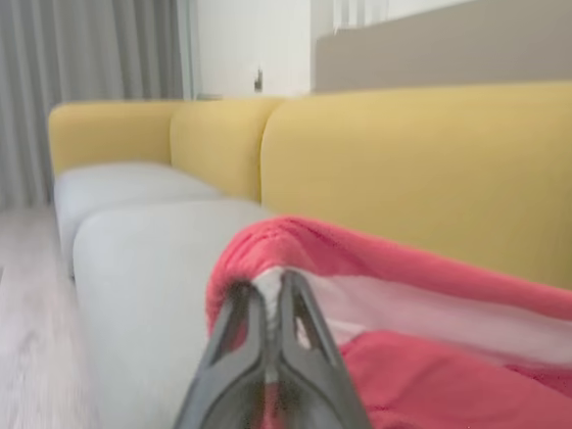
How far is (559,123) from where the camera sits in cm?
73.9

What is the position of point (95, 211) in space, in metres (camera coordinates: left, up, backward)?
(0.571, 0.007, -1.482)

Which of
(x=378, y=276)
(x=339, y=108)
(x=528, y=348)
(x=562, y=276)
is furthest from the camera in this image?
(x=339, y=108)

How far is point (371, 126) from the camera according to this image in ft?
3.727

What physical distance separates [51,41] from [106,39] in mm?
342

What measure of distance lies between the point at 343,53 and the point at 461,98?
0.873 m

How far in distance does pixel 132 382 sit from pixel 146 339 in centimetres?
7.6

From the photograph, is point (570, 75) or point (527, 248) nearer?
point (527, 248)

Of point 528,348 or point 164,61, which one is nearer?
point 528,348

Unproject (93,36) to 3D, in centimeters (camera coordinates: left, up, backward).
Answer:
(125.4, 115.8, -327.3)

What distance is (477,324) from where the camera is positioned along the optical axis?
0.509ft

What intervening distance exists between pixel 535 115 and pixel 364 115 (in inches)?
17.90

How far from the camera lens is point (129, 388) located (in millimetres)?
593

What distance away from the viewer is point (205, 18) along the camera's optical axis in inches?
116.80

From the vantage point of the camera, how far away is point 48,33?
3.157 meters

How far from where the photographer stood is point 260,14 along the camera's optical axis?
7.467 ft

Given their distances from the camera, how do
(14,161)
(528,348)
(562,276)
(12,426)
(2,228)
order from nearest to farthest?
(528,348) → (562,276) → (12,426) → (2,228) → (14,161)

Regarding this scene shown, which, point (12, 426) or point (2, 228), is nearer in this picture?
point (12, 426)

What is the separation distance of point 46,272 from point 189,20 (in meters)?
1.971

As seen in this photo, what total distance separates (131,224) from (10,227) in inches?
71.27

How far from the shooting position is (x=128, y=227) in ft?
3.964

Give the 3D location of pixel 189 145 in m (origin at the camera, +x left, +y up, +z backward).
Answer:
(0.451, 0.318, -2.343)

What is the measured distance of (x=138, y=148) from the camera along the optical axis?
104.58 inches
